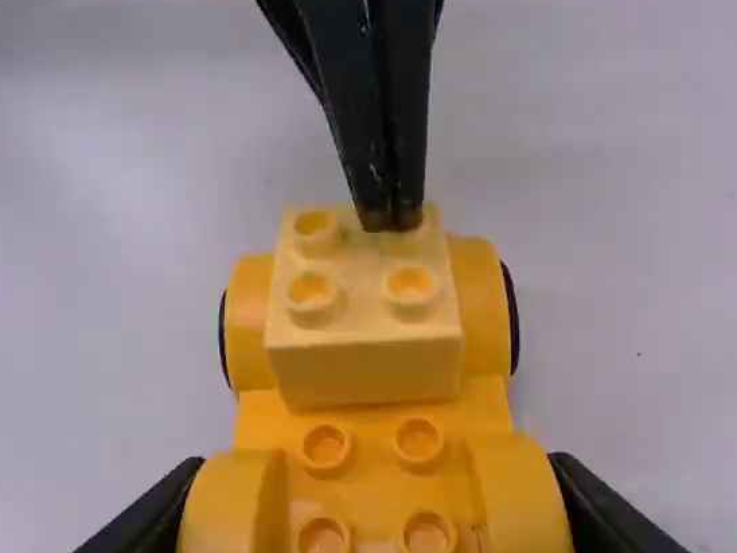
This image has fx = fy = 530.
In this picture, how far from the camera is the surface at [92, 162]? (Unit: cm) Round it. 21 cm
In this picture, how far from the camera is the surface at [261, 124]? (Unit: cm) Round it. 21 cm
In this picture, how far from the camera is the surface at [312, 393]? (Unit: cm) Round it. 9 cm
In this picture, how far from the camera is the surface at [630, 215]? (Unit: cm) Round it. 15 cm
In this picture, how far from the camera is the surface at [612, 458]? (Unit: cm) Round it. 10 cm
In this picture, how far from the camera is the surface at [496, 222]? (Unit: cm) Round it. 15 cm
